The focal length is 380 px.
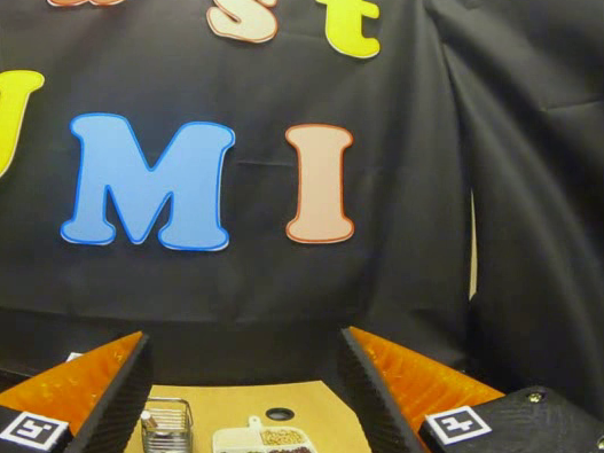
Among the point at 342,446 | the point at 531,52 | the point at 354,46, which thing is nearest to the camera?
the point at 342,446

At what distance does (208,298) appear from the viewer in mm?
674

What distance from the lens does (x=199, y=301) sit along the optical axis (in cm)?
66.9

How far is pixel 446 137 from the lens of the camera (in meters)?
0.80

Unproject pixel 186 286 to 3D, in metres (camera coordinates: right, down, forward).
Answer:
(-0.214, 0.132, 0.661)

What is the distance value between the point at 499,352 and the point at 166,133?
883mm

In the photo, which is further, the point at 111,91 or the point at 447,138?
the point at 447,138

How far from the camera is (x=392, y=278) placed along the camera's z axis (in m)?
0.79

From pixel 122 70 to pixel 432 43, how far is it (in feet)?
2.56

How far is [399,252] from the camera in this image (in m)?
0.79

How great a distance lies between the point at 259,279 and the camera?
2.317ft

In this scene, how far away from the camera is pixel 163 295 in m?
0.65

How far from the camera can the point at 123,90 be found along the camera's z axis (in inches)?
24.08

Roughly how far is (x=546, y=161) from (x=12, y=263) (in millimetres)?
1098

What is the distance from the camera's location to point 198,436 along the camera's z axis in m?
0.49

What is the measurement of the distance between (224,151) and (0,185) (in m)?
0.47

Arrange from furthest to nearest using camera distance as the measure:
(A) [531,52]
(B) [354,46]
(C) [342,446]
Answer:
(B) [354,46] → (A) [531,52] → (C) [342,446]

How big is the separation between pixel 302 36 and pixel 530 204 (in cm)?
65.6

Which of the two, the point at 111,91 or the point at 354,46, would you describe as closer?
the point at 111,91

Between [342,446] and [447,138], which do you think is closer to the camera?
[342,446]

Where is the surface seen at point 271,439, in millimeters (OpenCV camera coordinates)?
(-31, 392, 496)

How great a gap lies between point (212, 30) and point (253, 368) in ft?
2.70

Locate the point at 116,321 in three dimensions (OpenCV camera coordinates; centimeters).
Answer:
(-34.3, 21.8, 61.6)
